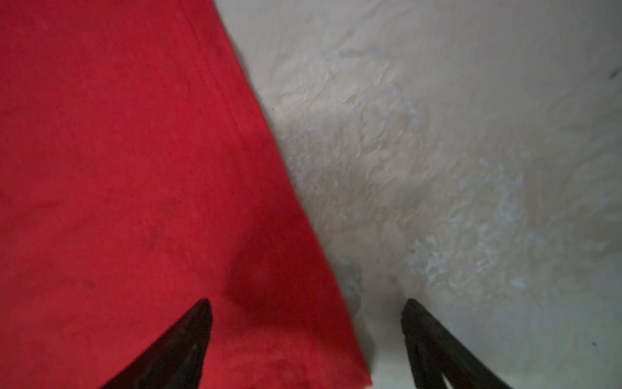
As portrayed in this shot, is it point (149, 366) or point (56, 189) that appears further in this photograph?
point (56, 189)

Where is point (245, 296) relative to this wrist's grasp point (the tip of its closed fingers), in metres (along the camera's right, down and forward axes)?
(-0.029, -0.003, 0.012)

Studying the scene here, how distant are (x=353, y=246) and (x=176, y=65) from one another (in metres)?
0.116

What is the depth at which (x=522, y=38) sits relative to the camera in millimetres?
87

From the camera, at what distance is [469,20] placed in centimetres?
8.9

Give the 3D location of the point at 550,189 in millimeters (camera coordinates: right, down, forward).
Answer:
(98, -1, 88)

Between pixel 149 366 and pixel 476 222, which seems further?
pixel 476 222

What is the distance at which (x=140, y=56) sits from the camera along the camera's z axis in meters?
0.106

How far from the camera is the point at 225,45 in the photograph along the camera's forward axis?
0.101 meters

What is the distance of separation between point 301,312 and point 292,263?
0.073 feet

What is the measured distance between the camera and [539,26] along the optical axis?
0.086 metres

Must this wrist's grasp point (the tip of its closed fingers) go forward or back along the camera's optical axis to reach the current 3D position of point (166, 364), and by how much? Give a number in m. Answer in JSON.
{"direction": "back", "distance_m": 0.029}

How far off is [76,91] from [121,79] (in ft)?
0.086

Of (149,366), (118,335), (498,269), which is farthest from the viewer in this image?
(118,335)

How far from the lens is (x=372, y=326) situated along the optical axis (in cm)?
10.0

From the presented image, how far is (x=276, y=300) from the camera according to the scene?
104 millimetres

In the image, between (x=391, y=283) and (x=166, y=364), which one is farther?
(x=391, y=283)

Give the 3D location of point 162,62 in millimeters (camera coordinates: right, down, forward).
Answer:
(-70, -58, 105)

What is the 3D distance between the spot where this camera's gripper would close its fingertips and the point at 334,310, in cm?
1.5

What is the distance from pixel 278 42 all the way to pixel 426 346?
13.0 cm

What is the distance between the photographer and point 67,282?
11.8 cm

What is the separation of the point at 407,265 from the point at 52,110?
191mm

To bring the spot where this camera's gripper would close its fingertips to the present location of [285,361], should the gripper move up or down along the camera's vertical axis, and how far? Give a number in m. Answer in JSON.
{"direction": "down", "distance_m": 0.025}

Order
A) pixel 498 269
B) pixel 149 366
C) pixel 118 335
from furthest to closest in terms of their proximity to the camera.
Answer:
pixel 118 335 > pixel 498 269 > pixel 149 366

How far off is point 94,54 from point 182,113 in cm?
5.4

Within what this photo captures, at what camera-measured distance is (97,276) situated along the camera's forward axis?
4.53 inches

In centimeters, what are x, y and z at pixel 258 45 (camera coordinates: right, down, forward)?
(-2.3, -6.3, 10.1)
